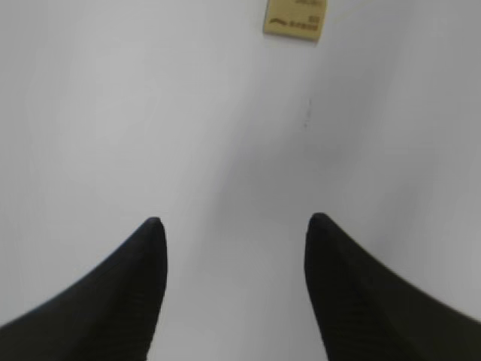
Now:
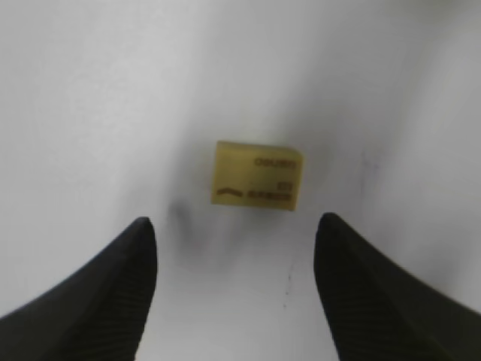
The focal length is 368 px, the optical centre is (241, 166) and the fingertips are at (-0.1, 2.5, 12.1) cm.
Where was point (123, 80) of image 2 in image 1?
out of view
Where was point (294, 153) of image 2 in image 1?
out of view
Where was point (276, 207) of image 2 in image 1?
[308, 35]
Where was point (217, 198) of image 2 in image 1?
[269, 25]
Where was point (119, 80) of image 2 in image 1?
out of view
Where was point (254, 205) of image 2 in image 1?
[293, 32]
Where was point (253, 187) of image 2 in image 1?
[293, 18]
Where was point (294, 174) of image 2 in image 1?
[321, 10]
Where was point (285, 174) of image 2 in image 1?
[314, 10]
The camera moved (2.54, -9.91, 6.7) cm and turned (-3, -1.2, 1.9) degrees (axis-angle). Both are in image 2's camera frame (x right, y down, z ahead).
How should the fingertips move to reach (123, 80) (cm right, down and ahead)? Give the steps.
Match in image 1: out of view, so can't triangulate
Estimated depth ~ 12.8 cm
Right of the camera = (x - centre x) * depth / focal length = (123 - 241) * 12.8 / 368 = -4.1 cm
Down from the camera = (y - centre y) * depth / focal length = (80 - 166) * 12.8 / 368 = -3.0 cm
Offset = (right, down, depth) - fingertips = (-4.1, -3.0, 12.8) - (-0.1, 2.5, 12.1) = (-4.0, -5.5, 0.7) cm
Between the fingers? no
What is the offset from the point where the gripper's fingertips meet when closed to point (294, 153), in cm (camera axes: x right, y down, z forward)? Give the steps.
Match in image 1: out of view, so can't triangulate
Estimated depth ~ 12.9 cm
Right of the camera = (x - centre x) * depth / focal length = (294 - 241) * 12.9 / 368 = 1.9 cm
Down from the camera = (y - centre y) * depth / focal length = (153 - 166) * 12.9 / 368 = -0.5 cm
Offset = (right, down, depth) - fingertips = (1.9, -0.5, 12.9) - (-0.1, 2.5, 12.1) = (2.0, -3.0, 0.8) cm
Between the fingers? no
